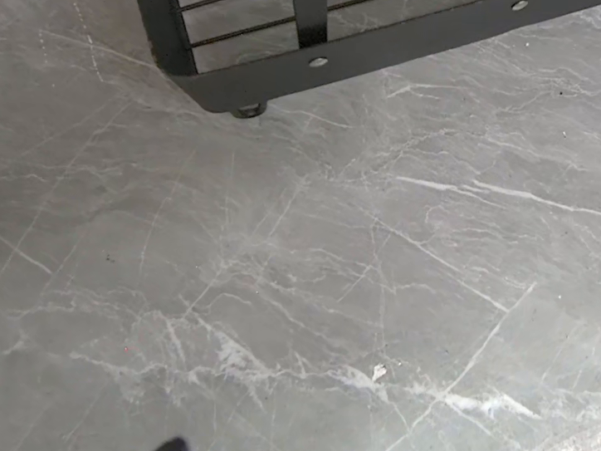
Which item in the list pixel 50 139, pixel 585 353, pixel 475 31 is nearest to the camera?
pixel 475 31

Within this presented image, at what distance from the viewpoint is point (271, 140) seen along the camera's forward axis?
298 millimetres

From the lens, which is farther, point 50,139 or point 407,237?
point 50,139

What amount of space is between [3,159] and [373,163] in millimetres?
169

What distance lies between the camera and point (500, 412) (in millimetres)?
276

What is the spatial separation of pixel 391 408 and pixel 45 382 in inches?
6.02

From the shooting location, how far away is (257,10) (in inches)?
11.89

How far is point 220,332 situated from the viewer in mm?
294

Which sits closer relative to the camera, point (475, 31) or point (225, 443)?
point (475, 31)

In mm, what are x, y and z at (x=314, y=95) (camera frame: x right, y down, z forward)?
(9, -63, 297)

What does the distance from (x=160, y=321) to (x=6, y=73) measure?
13.3cm

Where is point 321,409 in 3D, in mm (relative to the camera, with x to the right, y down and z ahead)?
(14, 81, 286)

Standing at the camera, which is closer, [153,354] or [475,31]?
[475,31]

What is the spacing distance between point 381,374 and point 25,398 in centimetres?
15.4

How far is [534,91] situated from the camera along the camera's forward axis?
0.932ft

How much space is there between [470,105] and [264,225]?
121 mm

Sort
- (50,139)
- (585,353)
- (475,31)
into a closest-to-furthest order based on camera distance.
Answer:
(475,31) → (585,353) → (50,139)

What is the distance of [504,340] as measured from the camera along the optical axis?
0.277 metres

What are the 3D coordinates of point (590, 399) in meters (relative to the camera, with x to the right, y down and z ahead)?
(0.148, 0.086, 0.270)

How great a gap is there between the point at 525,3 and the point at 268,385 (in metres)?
0.207

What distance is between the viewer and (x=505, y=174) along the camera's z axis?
0.928 feet

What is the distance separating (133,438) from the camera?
29.6cm

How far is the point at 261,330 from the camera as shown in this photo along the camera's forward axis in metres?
0.292
